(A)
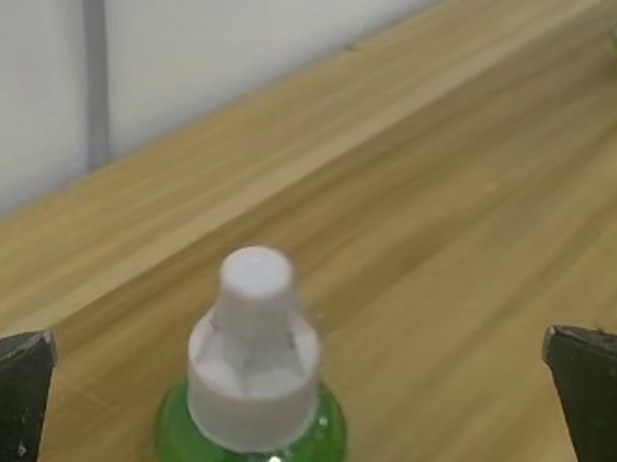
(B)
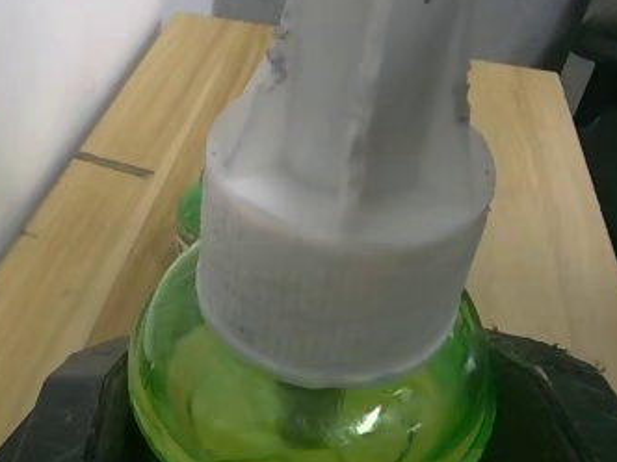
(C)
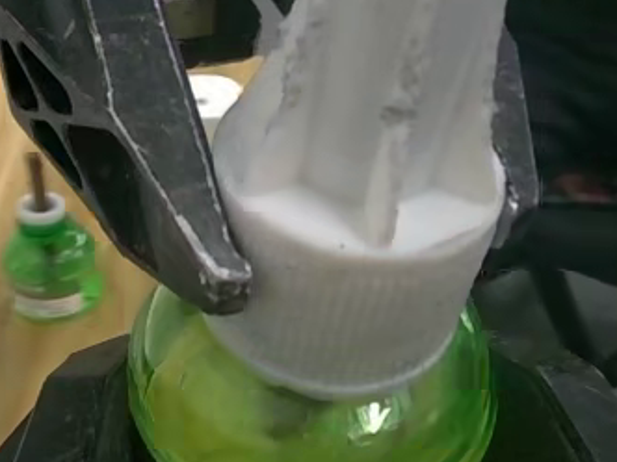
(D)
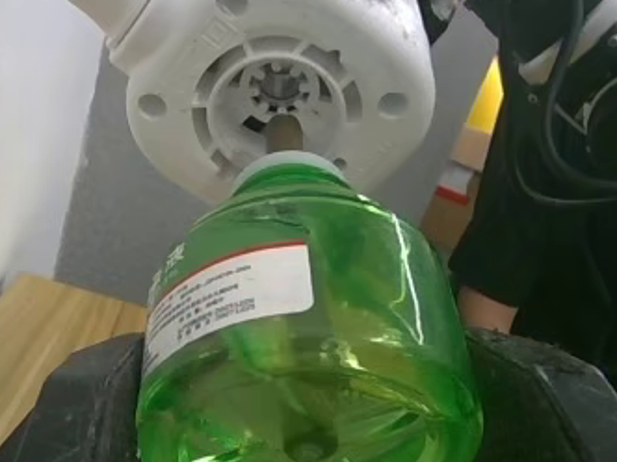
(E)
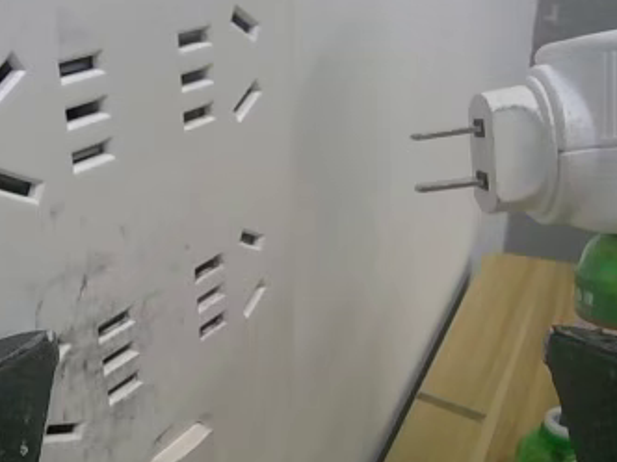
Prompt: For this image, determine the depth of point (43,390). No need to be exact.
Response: 0.09m

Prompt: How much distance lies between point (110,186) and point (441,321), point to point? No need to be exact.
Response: 0.45m

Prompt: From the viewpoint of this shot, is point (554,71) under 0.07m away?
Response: Nope

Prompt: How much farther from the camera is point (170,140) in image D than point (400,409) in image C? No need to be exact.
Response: 0.08m

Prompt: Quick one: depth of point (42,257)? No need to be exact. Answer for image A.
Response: 0.23m

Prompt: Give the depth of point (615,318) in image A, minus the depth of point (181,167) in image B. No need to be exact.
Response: -0.17m

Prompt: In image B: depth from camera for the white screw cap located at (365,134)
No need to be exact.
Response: 0.06m

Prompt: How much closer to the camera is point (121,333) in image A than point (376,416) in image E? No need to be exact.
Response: 0.21m

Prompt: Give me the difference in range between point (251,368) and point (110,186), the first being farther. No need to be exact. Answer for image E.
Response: 0.06m

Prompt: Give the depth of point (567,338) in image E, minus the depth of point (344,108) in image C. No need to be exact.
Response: 0.04m

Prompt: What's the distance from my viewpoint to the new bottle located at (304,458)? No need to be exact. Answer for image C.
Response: 0.07m

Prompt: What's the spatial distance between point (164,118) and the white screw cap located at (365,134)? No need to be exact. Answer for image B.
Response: 0.40m

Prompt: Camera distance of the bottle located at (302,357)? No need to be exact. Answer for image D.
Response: 0.08m

